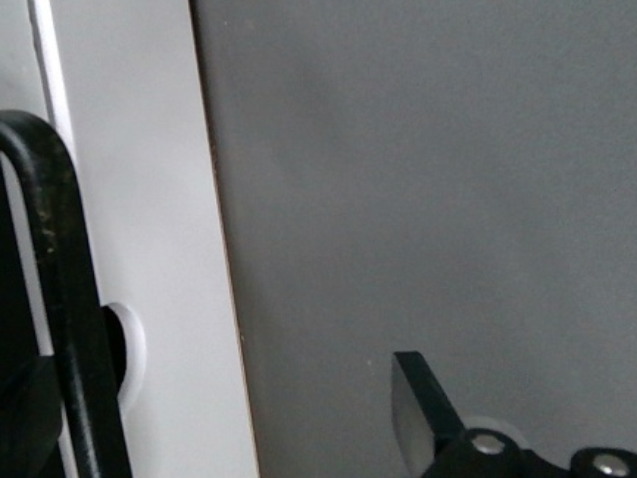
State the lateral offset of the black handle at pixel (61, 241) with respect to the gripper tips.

Left by 36 mm

